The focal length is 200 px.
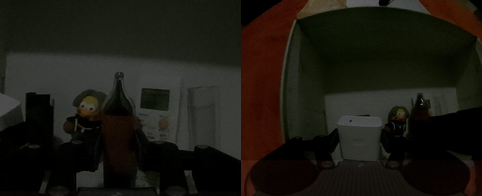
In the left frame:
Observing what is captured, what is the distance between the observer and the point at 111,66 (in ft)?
0.662

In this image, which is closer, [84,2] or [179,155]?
[179,155]

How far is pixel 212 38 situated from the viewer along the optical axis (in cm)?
17.7

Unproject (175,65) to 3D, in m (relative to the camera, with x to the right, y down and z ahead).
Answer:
(0.054, -0.031, 0.187)

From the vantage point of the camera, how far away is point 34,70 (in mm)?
224

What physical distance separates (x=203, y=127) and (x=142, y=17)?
0.127m

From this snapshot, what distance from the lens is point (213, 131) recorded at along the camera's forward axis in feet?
0.591

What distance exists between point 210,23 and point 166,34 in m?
0.049

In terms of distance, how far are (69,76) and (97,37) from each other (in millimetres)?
52

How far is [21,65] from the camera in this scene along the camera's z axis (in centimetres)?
22.8

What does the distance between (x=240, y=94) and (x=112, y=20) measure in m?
0.154

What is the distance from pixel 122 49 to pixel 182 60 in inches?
2.44

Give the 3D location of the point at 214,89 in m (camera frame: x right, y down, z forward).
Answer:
(0.092, -0.008, 0.179)

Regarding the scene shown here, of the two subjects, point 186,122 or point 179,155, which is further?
point 186,122

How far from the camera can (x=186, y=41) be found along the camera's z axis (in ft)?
0.603

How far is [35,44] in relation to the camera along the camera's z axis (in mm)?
222

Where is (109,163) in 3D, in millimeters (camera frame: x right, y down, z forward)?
(-8, 45, 130)

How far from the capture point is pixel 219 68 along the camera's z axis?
0.177m

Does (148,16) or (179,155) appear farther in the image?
(148,16)

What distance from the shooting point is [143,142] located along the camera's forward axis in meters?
0.112

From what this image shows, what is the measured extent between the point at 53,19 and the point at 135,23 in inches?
3.95
